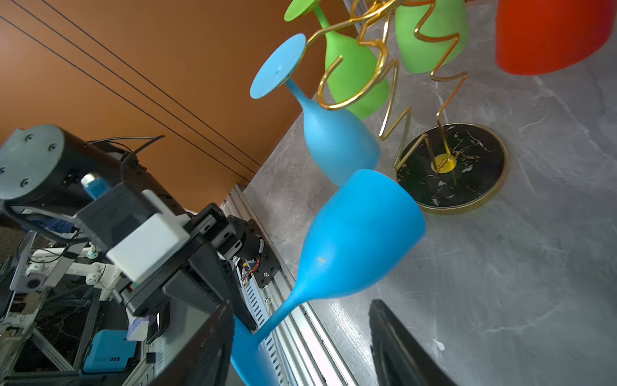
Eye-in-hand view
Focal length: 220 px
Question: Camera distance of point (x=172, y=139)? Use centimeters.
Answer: Point (x=172, y=139) sits about 66 cm away.

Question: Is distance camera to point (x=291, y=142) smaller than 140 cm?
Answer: Yes

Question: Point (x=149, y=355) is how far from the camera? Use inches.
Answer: Roughly 26 in from the viewpoint.

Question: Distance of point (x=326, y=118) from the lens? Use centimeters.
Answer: About 26 cm from the camera.

